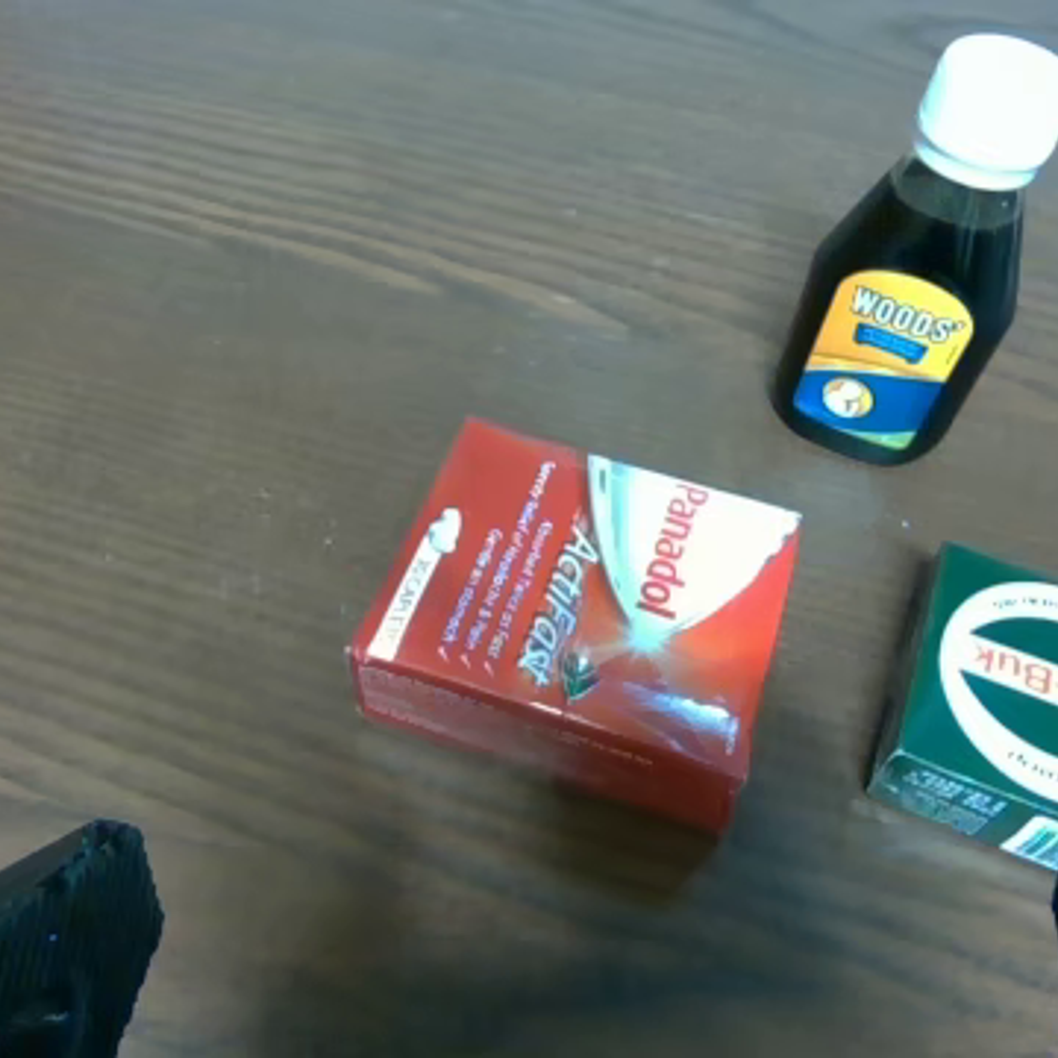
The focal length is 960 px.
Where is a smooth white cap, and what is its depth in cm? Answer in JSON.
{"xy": [1003, 86], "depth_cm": 20.3}
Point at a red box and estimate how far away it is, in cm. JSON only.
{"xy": [565, 636], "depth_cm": 20.4}
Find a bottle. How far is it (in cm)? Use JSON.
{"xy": [906, 304], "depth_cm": 23.7}
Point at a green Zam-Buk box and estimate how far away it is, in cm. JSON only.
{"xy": [1041, 733], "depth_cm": 20.7}
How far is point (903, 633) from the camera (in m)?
0.248
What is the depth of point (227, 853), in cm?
20.1
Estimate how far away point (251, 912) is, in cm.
19.5
